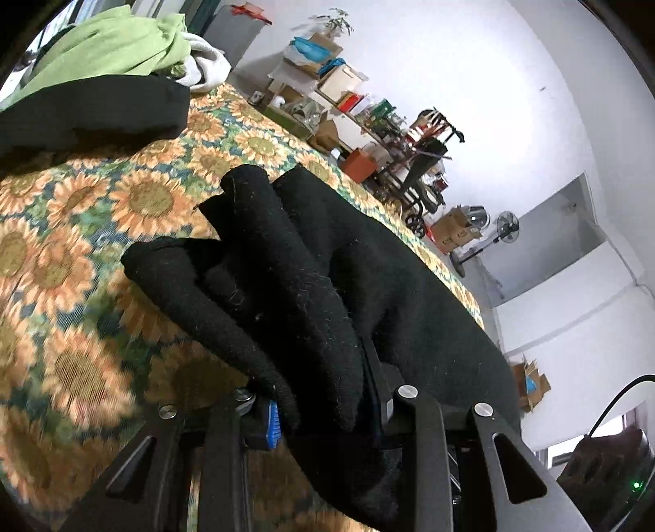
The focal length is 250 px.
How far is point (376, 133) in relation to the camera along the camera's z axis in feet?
5.841

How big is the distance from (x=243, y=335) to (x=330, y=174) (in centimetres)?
31.3

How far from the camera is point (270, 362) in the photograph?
0.281 feet

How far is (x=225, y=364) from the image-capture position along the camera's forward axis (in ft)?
0.485

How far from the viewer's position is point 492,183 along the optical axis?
208.5 cm

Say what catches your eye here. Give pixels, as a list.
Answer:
- black garment (327, 286)

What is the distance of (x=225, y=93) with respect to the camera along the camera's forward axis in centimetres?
27.7

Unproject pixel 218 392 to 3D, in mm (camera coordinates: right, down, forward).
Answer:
(-66, 69, 136)

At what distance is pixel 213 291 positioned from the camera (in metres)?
0.091

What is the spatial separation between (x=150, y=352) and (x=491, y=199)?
3028 mm

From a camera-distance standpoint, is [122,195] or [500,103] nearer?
[122,195]

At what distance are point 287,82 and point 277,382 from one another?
2036mm

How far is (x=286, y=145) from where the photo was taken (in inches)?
12.10

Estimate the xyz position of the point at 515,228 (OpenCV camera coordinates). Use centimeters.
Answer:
(217.9, -60.8, 223.3)

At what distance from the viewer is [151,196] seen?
158 mm

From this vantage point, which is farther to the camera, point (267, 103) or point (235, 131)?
point (267, 103)

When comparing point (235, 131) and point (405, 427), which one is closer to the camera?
point (405, 427)

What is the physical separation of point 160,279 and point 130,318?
0.068 m
